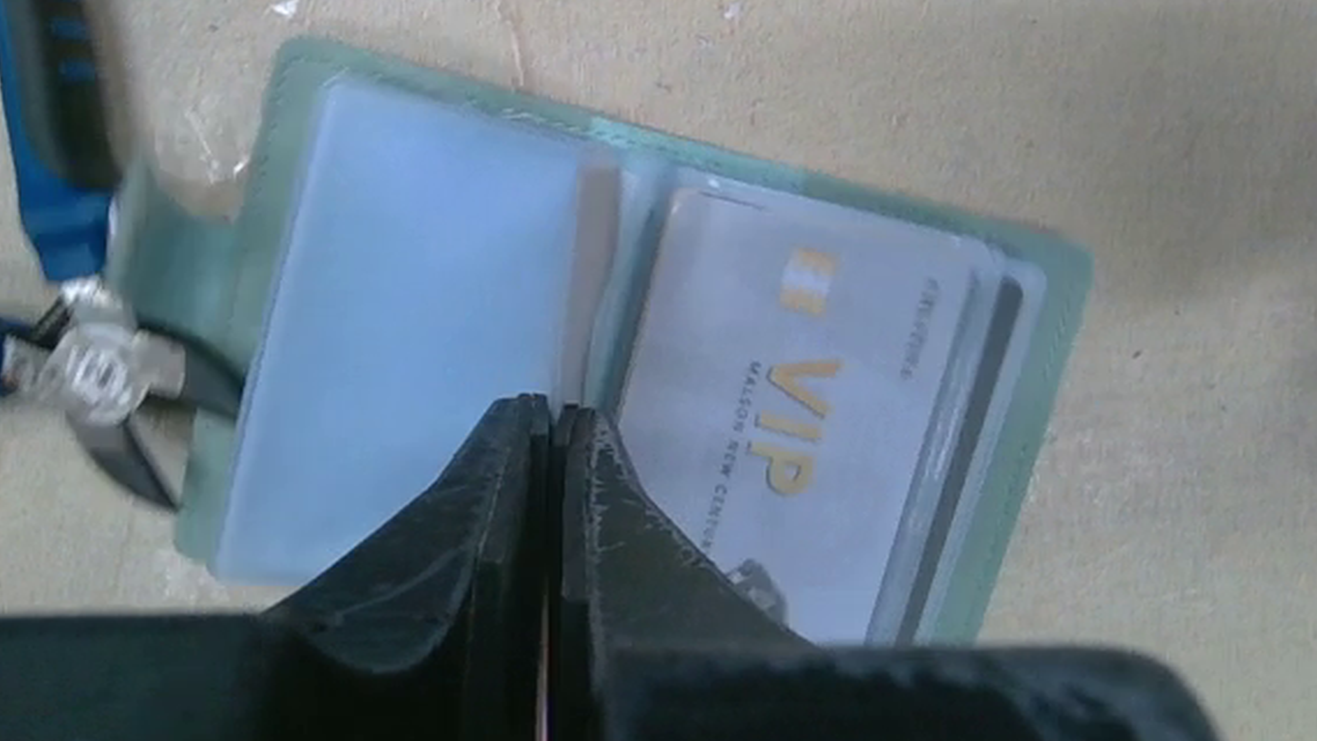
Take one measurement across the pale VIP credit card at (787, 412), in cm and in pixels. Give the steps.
True span ~ 5.9 cm
Edges: (628, 371), (924, 447)
Span in the image = sqrt((924 - 628)**2 + (447 - 371)**2) = 306 px
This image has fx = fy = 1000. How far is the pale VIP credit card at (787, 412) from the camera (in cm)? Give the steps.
Depth = focal length * true span / span in the image = 1000 * 5.9 / 306 = 19.3 cm
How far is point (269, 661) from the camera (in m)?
0.034
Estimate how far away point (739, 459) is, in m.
0.191
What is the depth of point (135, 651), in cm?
3.3
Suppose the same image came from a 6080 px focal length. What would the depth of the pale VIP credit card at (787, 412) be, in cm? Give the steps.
Depth = focal length * true span / span in the image = 6080 * 5.9 / 306 = 117.2 cm
